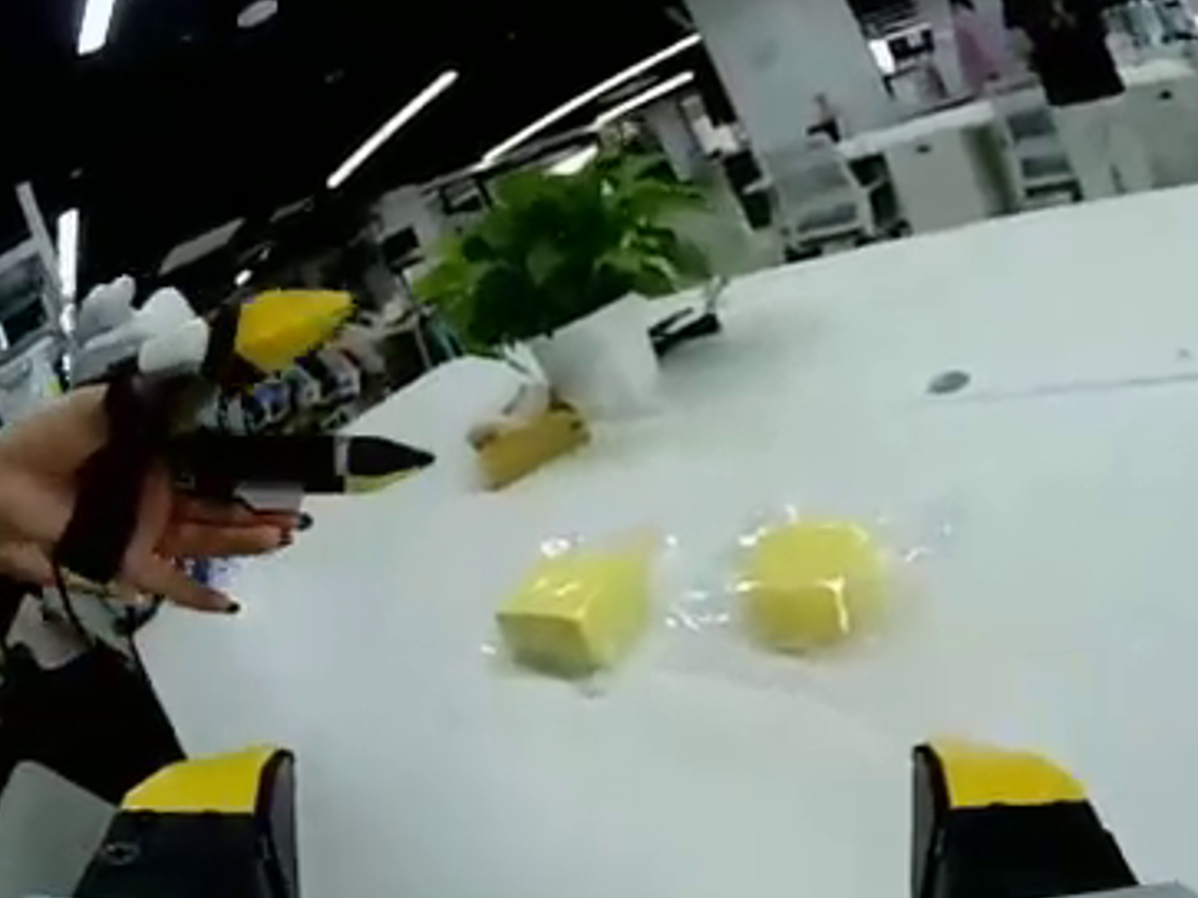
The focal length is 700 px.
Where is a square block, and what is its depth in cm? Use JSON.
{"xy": [575, 609], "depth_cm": 42.0}
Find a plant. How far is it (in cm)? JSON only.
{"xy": [559, 252], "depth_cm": 77.0}
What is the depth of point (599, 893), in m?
0.27
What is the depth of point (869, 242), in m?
3.11
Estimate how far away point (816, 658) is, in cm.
34.6
